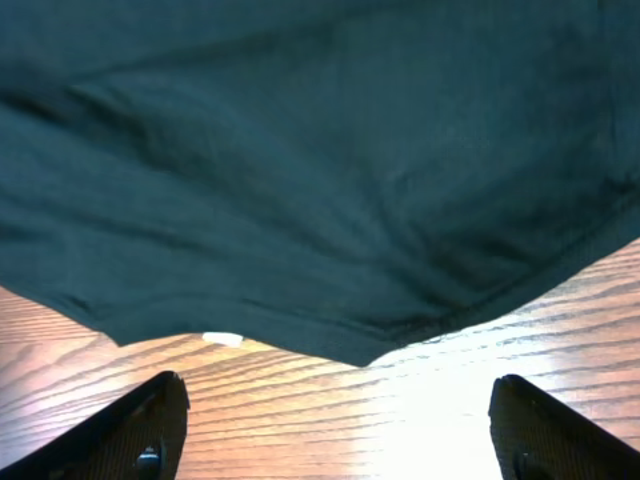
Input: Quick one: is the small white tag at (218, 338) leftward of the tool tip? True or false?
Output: True
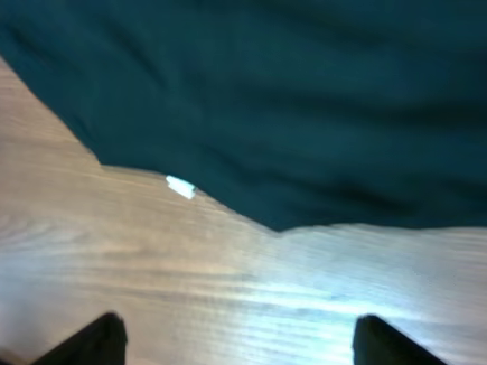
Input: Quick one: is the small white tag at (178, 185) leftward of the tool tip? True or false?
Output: True
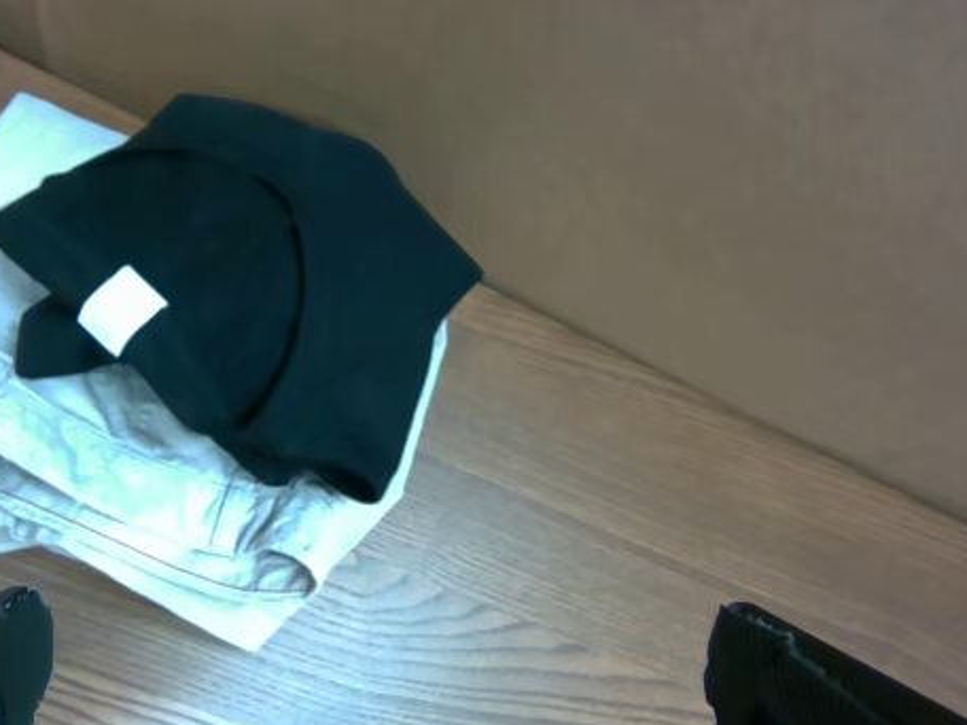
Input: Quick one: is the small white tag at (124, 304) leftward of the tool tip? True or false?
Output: True
